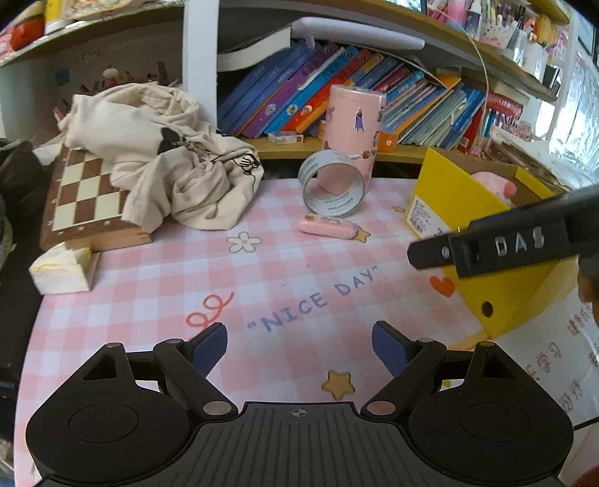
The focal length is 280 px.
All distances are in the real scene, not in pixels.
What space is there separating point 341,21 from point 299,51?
119 millimetres

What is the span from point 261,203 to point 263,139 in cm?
16.0

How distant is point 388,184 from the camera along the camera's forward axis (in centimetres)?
47.5

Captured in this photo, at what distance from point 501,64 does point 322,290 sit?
0.648 m

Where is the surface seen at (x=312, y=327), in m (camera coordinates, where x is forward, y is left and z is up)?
(0.241, -0.010, -0.060)

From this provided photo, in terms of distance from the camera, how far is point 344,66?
16.48 inches

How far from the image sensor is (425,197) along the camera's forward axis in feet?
1.095

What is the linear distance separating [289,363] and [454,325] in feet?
0.567

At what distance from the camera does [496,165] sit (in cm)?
35.2

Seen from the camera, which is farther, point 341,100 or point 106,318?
point 341,100

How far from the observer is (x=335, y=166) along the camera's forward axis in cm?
39.0

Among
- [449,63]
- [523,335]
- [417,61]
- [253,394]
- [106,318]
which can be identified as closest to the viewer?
[253,394]

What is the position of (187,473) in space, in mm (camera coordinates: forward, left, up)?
(38, 21, -40)

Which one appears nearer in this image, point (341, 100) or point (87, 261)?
point (87, 261)

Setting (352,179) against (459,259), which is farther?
(352,179)

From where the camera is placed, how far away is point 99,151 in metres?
0.224

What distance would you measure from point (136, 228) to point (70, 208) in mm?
98

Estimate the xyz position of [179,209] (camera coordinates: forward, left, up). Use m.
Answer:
(0.307, 0.144, 0.059)

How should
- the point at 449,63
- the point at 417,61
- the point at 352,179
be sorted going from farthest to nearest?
the point at 449,63 > the point at 417,61 > the point at 352,179

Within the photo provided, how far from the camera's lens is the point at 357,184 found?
36.1cm

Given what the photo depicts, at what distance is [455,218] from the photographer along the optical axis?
0.937 feet

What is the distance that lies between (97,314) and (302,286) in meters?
0.211

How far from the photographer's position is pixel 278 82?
415 millimetres
